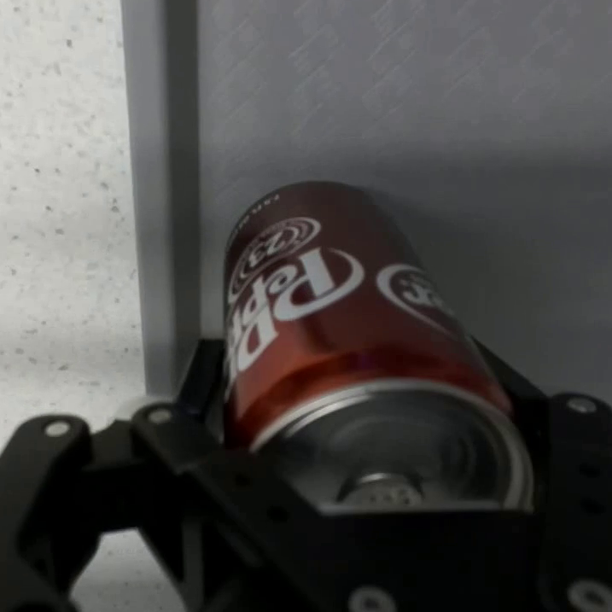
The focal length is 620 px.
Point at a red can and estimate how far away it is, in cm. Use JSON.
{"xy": [369, 404], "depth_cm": 11.7}
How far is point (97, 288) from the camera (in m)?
0.23
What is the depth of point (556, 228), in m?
0.21
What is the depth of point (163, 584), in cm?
30.3
